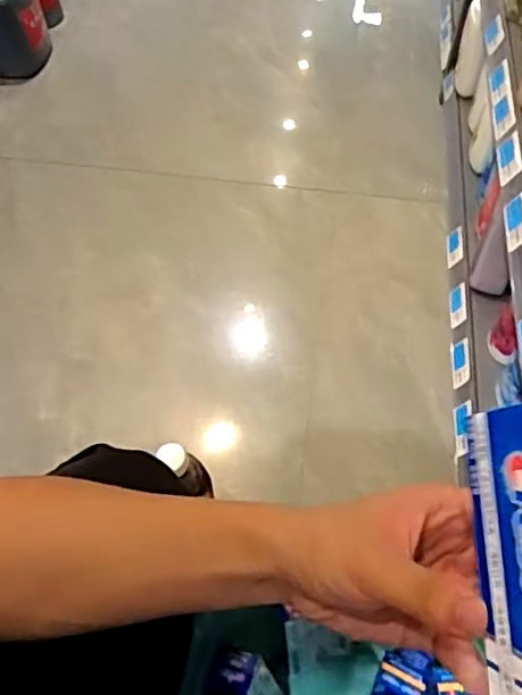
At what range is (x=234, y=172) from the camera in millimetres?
1406

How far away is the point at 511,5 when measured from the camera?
3.187ft

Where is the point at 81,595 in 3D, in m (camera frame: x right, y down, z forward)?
(-0.109, 0.149, 0.420)

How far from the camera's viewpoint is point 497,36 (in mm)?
988

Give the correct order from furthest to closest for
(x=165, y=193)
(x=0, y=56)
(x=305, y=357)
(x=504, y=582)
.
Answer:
(x=0, y=56)
(x=165, y=193)
(x=305, y=357)
(x=504, y=582)

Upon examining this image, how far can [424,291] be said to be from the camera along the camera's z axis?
1.182 meters

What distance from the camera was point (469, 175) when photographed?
48.53 inches

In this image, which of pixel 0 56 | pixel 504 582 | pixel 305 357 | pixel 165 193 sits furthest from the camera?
pixel 0 56

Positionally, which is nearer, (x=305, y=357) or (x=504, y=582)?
(x=504, y=582)

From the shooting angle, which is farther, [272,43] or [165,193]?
[272,43]

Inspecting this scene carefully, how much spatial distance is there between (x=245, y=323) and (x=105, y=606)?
813 mm

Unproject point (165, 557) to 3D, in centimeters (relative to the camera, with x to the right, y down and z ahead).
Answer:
(-5.6, 12.2, 40.6)

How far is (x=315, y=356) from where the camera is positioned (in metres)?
1.174

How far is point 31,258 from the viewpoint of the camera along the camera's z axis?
1.317 m

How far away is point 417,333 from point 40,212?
0.847 m

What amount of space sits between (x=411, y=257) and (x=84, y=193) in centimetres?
72.6

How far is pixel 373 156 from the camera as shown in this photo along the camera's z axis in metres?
1.490

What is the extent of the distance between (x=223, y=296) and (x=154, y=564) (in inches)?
33.30

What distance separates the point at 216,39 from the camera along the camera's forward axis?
65.42 inches

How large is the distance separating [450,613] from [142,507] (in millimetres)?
203

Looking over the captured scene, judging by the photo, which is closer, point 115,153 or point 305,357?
point 305,357

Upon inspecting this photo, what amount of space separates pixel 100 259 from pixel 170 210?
0.623ft

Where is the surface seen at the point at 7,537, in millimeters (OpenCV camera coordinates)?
(-159, 117, 428)
